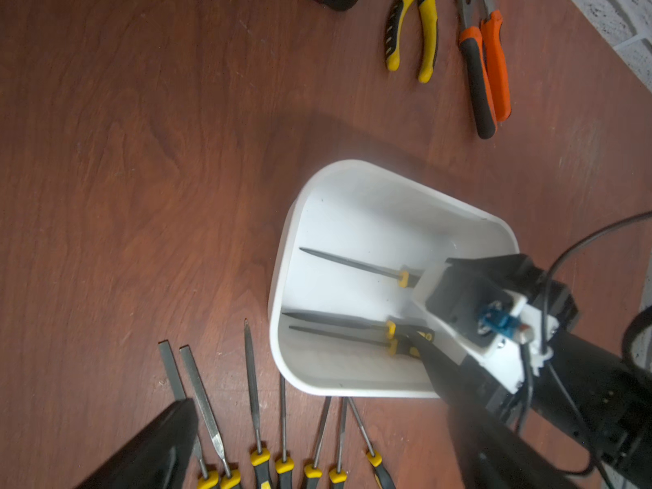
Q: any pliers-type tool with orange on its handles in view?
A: Yes, there's one with orange and black handles near the top right.
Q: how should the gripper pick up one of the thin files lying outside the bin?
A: Grip it by the yellow and black handle and keep the thin metal shaft clear of the neighbouring tools.
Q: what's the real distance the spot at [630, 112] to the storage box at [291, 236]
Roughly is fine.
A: Around 26 inches, point to point.
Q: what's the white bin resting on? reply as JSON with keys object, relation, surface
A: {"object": "white bin", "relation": "on", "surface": "brown wood-grain surface"}
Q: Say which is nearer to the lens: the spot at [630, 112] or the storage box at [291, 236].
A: Pretty sure it's the storage box at [291, 236].
